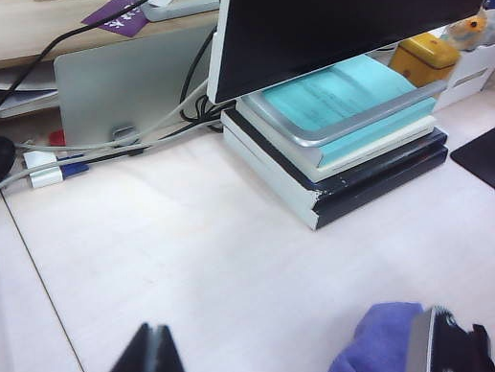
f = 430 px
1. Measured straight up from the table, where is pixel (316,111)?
9.9cm.
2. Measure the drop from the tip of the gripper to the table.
34.7cm.
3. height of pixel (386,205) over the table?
0.0cm.
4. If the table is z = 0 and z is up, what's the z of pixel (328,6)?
25.9cm.
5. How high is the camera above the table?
44.0cm.
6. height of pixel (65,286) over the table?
0.0cm.
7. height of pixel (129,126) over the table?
2.5cm.
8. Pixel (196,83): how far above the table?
7.6cm.
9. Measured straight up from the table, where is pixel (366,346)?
5.9cm.
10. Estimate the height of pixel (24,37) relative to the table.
13.6cm.
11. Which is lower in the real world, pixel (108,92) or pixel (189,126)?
Pixel (189,126).
